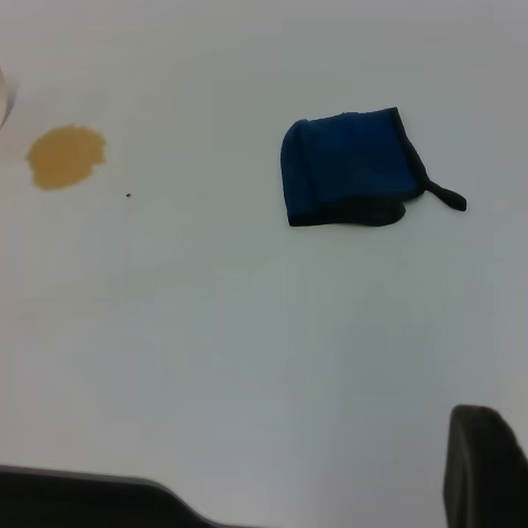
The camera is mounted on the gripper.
open gripper how much for the tea stain? (Unit: metres)
Answer: 0.069 m
Camera distance of the tea stain? (Unit: metres)
Answer: 0.622 m
depth of the blue rag
(Unit: metres)
Answer: 0.596 m
